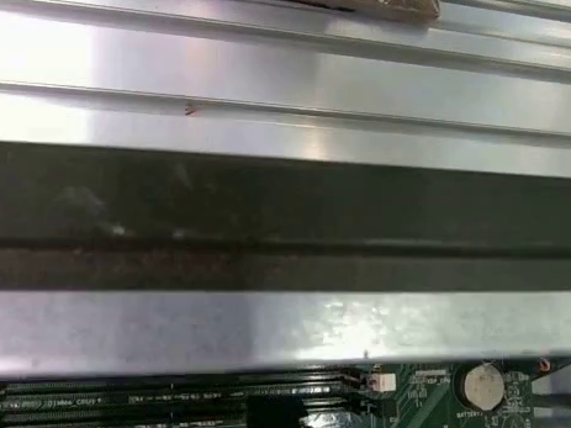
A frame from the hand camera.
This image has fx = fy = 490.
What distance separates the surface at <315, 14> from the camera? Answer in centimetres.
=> 25.5 cm
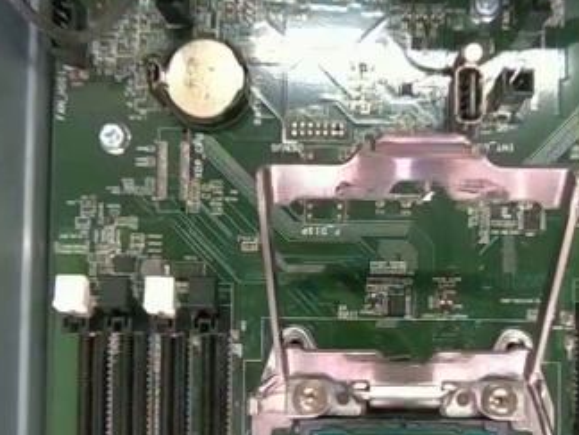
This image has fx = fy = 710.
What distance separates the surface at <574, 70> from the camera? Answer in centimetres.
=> 17.9 cm
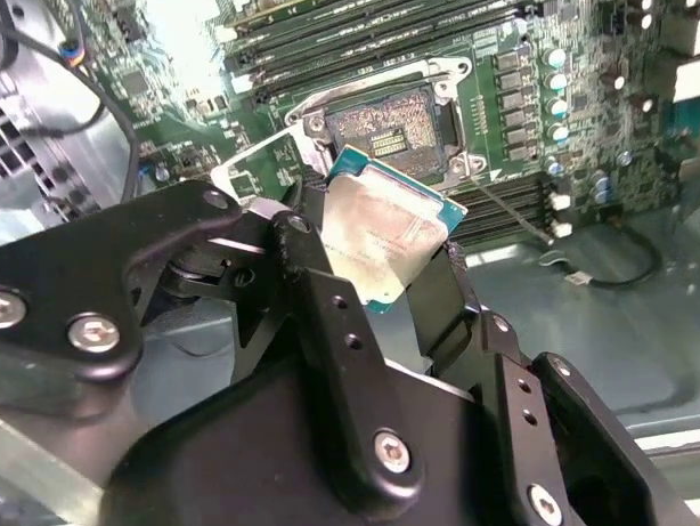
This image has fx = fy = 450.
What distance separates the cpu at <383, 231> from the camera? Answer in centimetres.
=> 14.5 cm
